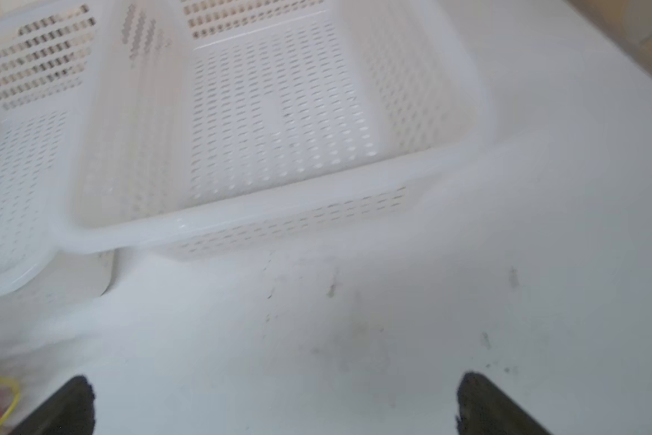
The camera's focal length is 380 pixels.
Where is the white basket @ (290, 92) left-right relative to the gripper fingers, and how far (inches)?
right by 0.8
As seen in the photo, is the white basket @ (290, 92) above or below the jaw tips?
above
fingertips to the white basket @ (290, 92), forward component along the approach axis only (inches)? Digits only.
12.6
